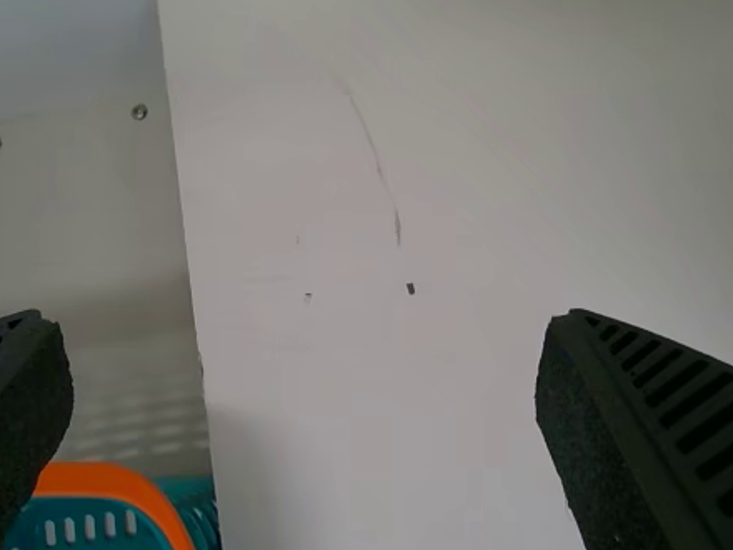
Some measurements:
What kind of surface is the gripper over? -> It is over a plain, pale, smooth surface with a thin dark scuff and a few small dark marks.
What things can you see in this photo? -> There are two dark gripper fingers, a pale flat surface with a few marks on it, a round metal fastener, and part of a plastic item with slots in the lower left.
i need the depth for the cream table seen at (x=383, y=432)
Round it. Answer in a sentence. -> The cream table seen at (x=383, y=432) sits 14 inches from the camera.
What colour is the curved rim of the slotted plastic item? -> The curved rim is orange.
